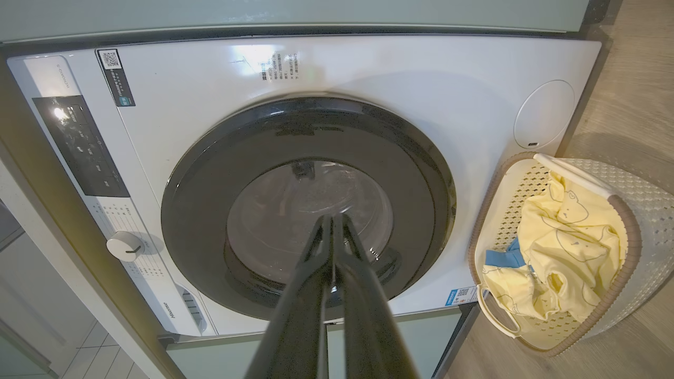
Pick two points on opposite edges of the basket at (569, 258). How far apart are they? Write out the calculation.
True span ≈ 29.9 cm
Edge pixels: (534, 352), (605, 164)
Apparent span = √((605 − 534)² + (352 − 164)²) = 201 px
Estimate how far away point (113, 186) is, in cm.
38.1
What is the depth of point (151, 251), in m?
0.452
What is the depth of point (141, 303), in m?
0.529
